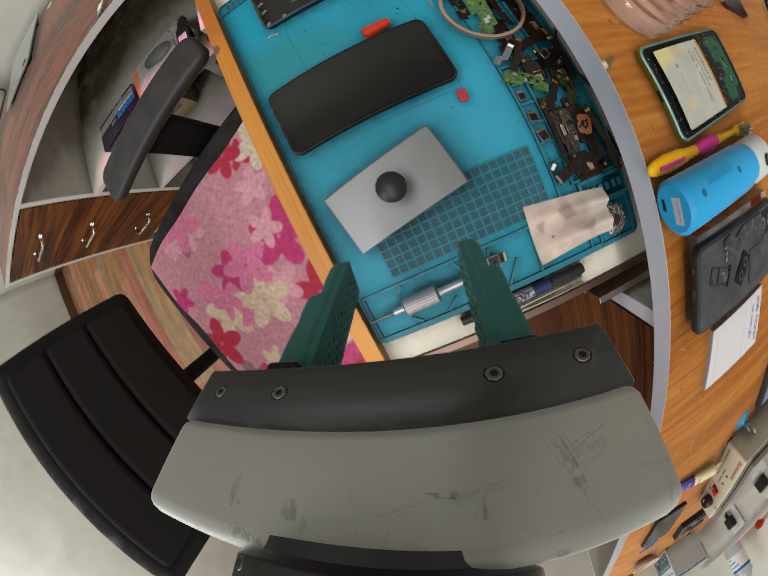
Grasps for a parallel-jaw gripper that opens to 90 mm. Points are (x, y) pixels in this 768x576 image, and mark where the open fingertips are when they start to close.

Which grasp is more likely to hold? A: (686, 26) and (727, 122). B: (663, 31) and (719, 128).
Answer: A

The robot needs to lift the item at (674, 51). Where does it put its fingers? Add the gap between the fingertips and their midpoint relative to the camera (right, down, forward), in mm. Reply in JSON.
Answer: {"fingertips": [[676, 28], [721, 126]], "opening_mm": 88, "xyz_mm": [256, -171, 84]}

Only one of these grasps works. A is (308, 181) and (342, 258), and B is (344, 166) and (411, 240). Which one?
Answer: B

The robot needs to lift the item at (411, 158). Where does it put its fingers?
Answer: [[367, 153], [423, 228]]

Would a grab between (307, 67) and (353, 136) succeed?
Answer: Yes

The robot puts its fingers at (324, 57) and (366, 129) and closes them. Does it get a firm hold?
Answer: Yes

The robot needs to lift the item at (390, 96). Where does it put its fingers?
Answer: [[339, 49], [381, 122]]

